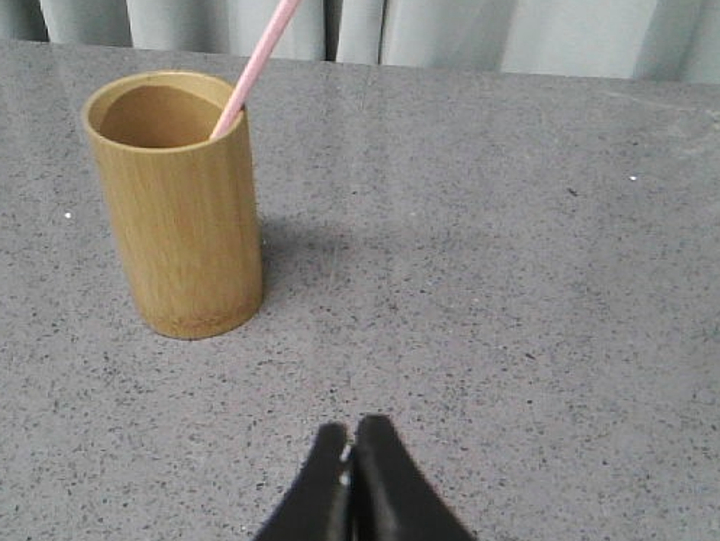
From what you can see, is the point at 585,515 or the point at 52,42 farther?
the point at 52,42

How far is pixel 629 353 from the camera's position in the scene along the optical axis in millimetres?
420

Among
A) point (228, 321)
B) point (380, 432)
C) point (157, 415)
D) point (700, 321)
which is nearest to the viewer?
point (380, 432)

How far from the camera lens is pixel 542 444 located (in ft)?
1.22

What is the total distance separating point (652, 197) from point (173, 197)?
0.36m

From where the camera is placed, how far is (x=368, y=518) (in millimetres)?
90

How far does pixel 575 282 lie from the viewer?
46.6cm

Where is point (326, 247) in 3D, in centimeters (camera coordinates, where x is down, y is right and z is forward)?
(-1.6, -2.3, 48.4)

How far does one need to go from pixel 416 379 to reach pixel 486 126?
0.28 meters

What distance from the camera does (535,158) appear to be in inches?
22.57

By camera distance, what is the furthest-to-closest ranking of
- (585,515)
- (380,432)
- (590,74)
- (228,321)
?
(590,74) > (228,321) > (585,515) > (380,432)

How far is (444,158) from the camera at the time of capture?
57.0cm

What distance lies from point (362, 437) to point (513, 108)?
0.57 metres

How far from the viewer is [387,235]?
1.627 ft

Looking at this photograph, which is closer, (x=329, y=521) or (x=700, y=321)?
(x=329, y=521)

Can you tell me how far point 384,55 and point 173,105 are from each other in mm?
344

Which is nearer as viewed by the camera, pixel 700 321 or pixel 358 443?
pixel 358 443

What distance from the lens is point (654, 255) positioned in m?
0.49

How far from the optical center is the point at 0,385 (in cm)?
38.8

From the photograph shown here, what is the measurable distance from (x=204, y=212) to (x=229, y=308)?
0.240 ft

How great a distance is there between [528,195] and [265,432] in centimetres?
27.9

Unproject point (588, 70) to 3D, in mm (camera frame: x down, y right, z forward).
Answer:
(-190, 217, 687)

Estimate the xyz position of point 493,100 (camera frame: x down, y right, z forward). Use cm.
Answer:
(-15.1, 11.9, 64.1)
